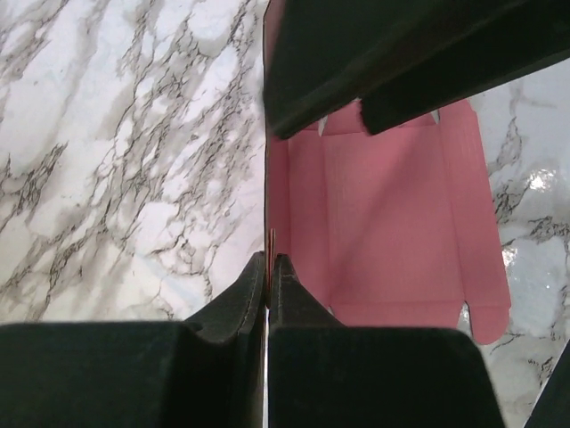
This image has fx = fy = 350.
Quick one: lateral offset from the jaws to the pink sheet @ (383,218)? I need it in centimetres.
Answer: right 6.8cm
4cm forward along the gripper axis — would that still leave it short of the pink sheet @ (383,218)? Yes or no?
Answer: yes
